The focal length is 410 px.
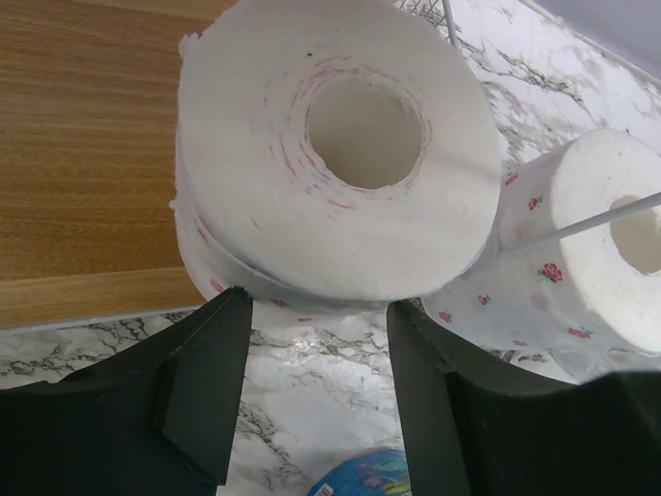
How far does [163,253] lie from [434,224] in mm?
143

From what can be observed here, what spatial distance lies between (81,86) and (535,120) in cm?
34.3

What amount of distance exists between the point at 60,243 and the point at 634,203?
0.795 ft

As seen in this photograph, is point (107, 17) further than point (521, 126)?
No

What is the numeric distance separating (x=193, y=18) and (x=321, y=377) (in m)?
0.228

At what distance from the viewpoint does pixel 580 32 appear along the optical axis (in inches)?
16.15

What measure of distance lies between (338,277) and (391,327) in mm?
35

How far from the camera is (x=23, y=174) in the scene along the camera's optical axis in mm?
191

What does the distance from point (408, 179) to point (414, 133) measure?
1.8 centimetres

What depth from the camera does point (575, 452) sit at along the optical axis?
40 mm

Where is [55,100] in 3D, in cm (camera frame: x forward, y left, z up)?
(20.4, 14.2, 7.7)

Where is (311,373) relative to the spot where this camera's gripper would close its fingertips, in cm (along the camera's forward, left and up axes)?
(8.5, 0.6, -5.1)

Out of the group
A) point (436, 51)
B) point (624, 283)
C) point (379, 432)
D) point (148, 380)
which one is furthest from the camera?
point (379, 432)

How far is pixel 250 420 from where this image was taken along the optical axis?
8.55 inches

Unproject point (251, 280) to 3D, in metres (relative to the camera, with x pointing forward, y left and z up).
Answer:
(0.120, 0.024, -0.008)

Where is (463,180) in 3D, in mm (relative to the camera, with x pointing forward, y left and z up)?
(136, -44, 24)

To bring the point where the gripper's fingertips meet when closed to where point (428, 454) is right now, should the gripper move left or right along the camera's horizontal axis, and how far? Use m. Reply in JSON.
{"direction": "right", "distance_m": 0.027}

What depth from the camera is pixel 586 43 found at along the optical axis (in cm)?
40.7

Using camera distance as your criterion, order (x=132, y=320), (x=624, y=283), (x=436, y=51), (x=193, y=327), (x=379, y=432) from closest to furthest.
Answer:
(x=193, y=327), (x=436, y=51), (x=624, y=283), (x=132, y=320), (x=379, y=432)

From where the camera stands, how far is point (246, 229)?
10.8cm

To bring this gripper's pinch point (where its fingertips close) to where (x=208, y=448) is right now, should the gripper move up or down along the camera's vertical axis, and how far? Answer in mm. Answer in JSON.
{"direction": "down", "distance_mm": 30}

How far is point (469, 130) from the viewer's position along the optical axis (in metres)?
0.141

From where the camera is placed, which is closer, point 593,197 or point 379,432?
point 593,197

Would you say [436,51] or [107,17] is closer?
[436,51]

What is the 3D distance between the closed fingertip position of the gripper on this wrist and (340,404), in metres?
0.113

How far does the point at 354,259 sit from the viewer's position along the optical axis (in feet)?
0.381

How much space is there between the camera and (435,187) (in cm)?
13.1
